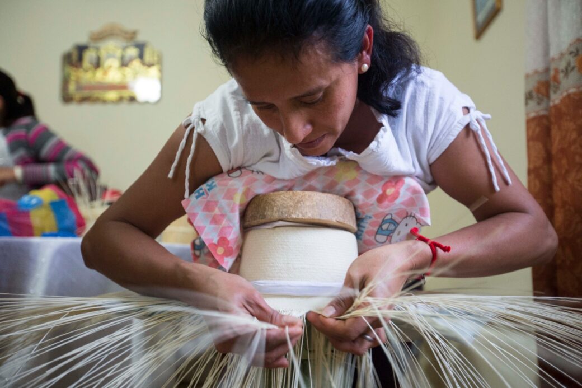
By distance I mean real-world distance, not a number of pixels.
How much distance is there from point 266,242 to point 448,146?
34 centimetres

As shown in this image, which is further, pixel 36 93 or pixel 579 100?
pixel 36 93

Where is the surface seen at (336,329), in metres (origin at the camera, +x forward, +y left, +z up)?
(0.60, -0.06, -0.17)

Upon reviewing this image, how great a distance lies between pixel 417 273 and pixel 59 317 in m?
0.55

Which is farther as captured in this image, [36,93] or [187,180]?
[36,93]

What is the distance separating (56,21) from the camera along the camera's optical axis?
8.69 ft

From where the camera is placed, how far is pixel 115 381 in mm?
651

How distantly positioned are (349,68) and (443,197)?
1.94ft

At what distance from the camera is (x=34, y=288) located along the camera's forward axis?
1248 mm

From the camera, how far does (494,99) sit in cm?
141

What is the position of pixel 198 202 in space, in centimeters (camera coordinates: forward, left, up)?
(85, 16, -2)

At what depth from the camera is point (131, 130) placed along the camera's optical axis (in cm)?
252

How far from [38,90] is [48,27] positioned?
34 centimetres

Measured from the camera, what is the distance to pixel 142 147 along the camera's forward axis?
2.50m

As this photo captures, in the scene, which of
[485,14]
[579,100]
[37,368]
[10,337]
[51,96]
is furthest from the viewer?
[51,96]

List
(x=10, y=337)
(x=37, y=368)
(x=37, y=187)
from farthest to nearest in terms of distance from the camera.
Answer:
(x=37, y=187), (x=10, y=337), (x=37, y=368)

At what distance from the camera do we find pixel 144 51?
2555 millimetres

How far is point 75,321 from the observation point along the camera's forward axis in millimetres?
753

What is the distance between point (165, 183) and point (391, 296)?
17.3 inches

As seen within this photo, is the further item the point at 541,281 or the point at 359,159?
the point at 541,281

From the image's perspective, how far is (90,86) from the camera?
2596mm

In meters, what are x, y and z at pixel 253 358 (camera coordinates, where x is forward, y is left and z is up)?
(0.59, 0.05, -0.20)

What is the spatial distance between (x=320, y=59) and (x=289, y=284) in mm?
323
